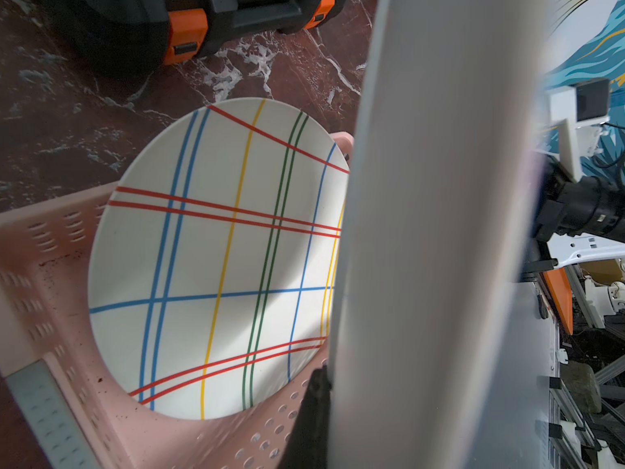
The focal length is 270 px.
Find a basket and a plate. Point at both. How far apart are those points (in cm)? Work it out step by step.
Basket: at (18, 259), depth ≈ 15.9 cm
Plate: at (214, 257), depth ≈ 21.0 cm
Difference in the image plane ≈ 9.2 cm
Depth difference = 21.0 - 15.9 = 5.1 cm
Total distance = √(difference in the image plane² + depth difference²) = √(9.2² + 5.1²) = 10.5 cm
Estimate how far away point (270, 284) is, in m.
0.256
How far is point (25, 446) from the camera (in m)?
0.167
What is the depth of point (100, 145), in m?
0.228
